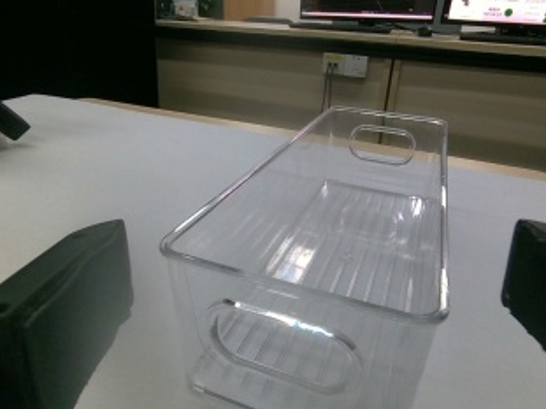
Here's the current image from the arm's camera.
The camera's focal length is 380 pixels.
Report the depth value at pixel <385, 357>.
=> 12.0 centimeters
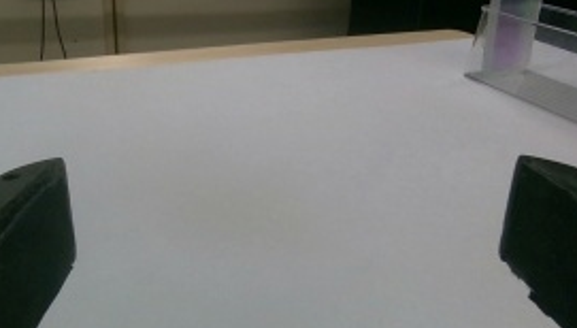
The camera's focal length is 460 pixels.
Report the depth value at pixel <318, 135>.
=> 35.5 centimeters
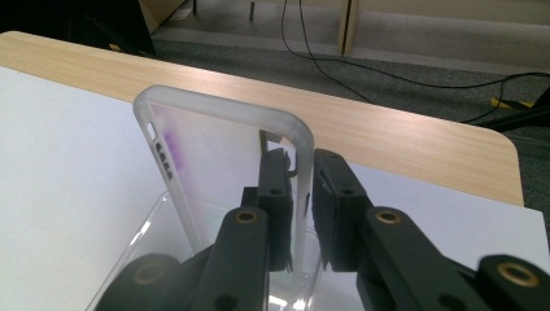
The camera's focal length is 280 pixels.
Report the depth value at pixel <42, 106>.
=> 33.2 centimeters
